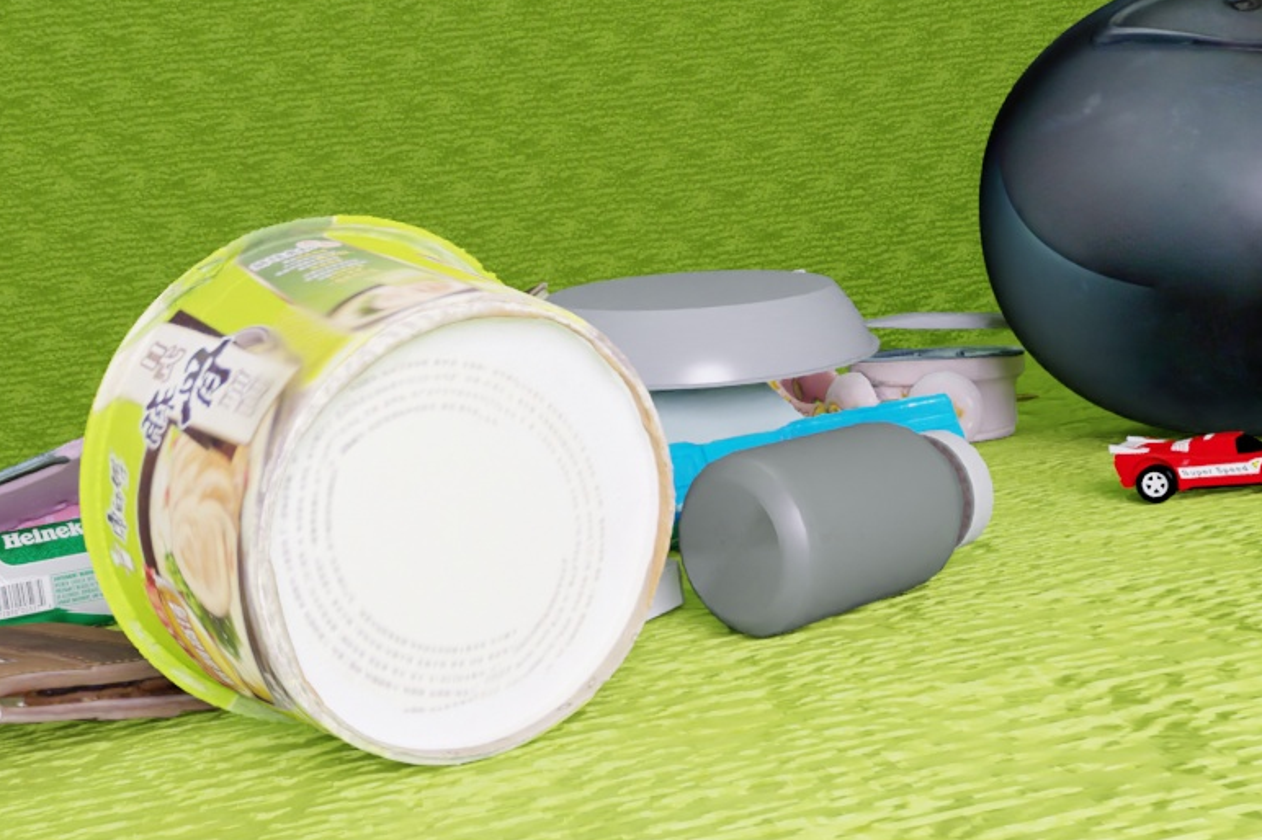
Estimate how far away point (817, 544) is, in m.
0.469
